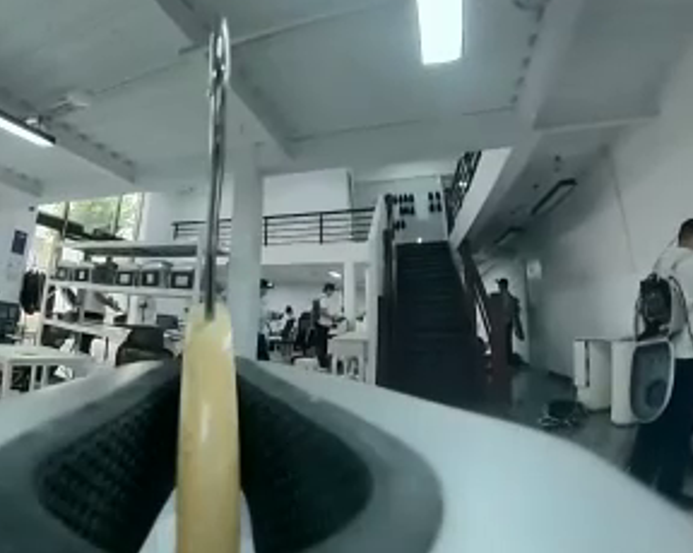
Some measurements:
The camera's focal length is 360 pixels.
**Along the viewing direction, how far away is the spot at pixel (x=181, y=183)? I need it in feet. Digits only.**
11.0

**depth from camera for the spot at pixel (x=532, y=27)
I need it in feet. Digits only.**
6.2

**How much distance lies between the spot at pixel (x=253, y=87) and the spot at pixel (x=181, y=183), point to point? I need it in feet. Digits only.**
5.2

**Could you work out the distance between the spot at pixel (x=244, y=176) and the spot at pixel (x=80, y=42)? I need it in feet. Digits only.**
6.1

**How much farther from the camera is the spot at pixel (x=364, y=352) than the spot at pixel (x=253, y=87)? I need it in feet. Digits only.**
7.9

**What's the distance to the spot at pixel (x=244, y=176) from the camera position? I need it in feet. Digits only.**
10.3

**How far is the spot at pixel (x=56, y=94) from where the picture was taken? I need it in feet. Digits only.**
6.3

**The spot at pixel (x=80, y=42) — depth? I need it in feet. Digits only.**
4.8

